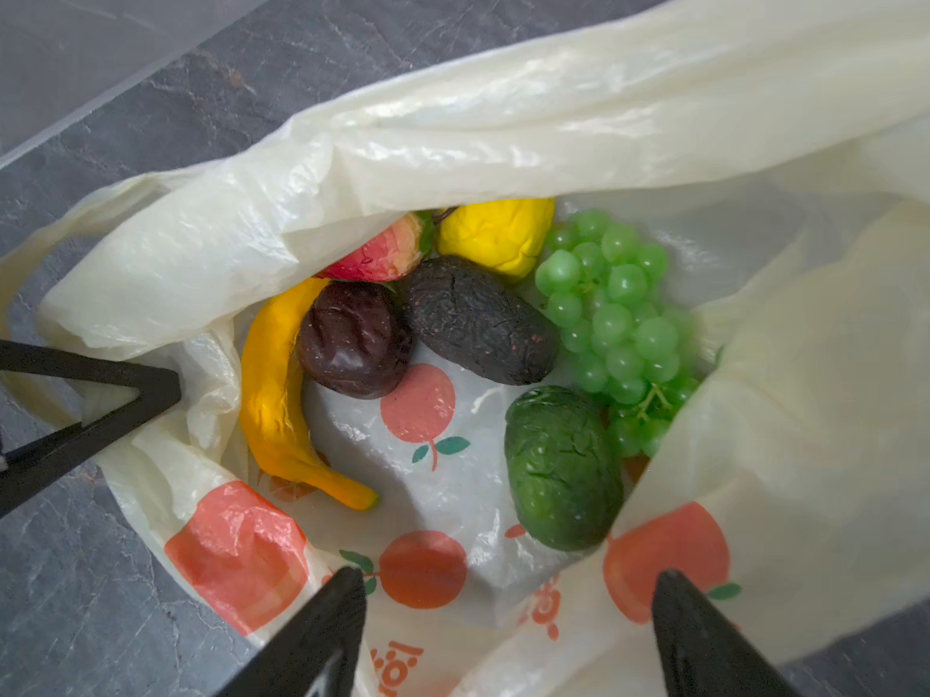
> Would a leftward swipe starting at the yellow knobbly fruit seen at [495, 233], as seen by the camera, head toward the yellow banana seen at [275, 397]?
yes
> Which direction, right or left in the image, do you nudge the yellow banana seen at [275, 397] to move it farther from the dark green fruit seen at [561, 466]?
left
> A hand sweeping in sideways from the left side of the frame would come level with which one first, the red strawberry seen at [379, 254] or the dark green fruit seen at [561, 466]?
the red strawberry
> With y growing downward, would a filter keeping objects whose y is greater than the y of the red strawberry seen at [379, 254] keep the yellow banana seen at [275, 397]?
yes
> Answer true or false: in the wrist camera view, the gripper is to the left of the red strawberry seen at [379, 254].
false
